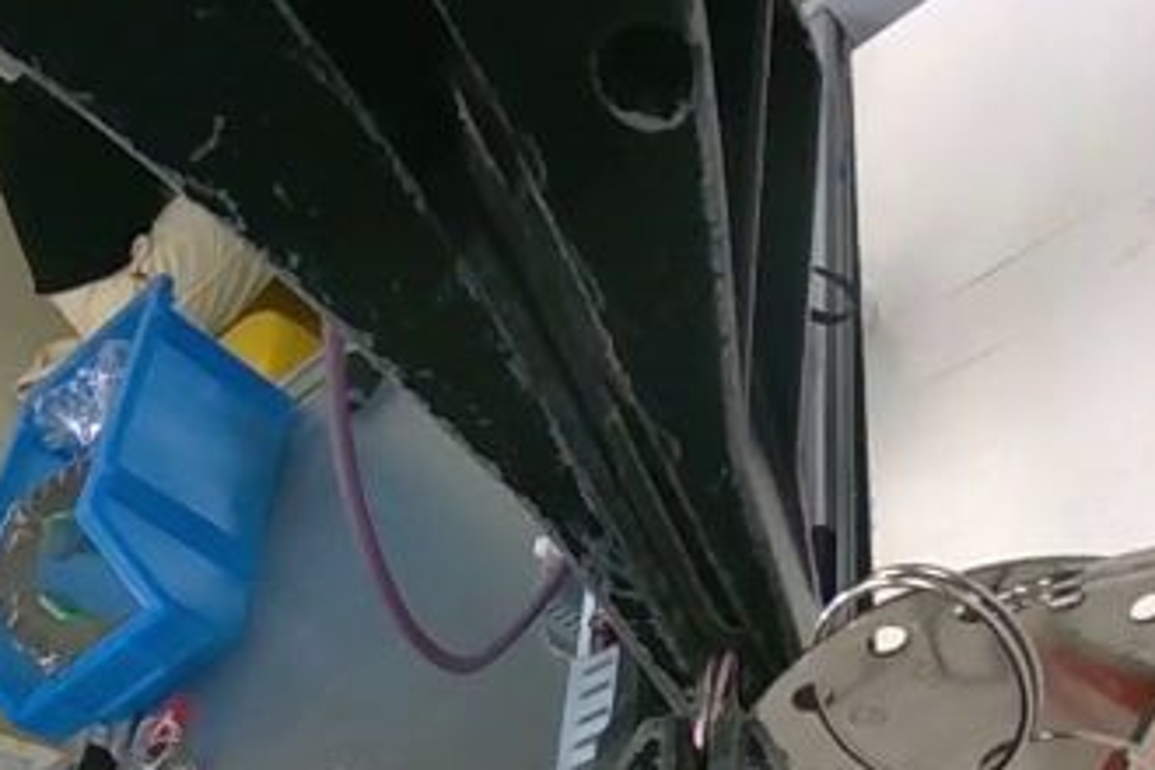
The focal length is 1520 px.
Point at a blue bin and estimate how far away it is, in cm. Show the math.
Pixel: (187, 456)
Edge pixels: (50, 735), (202, 329)
Span in pixels = √((202 − 50)² + (735 − 329)²) = 434 px
True span ≈ 25.8 cm
Distance from the camera = focal length × true span / span in pixels = 1520 × 25.8 / 434 = 90.4 cm
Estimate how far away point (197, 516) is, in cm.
86.2
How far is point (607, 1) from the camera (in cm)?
10.7
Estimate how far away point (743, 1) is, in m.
0.153
